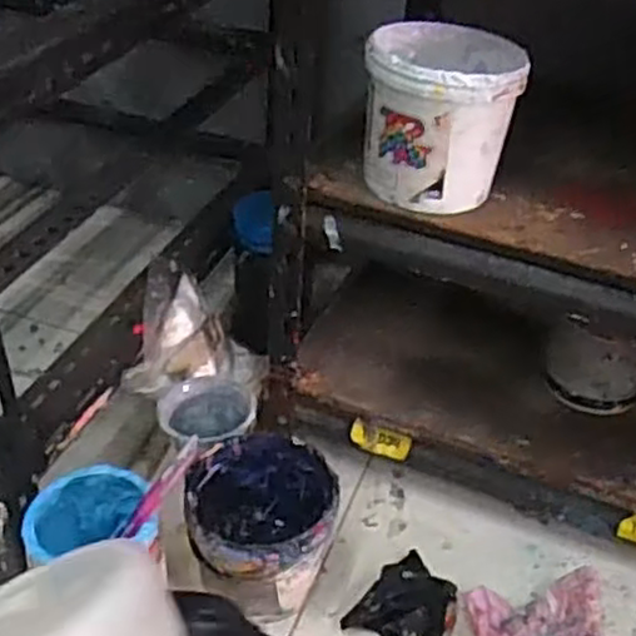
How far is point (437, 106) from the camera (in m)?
0.658
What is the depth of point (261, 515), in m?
0.704
